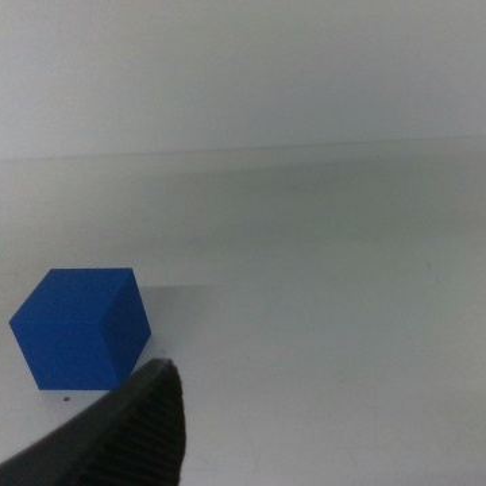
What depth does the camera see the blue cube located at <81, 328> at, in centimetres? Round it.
32

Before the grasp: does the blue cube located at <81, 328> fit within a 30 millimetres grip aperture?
nope

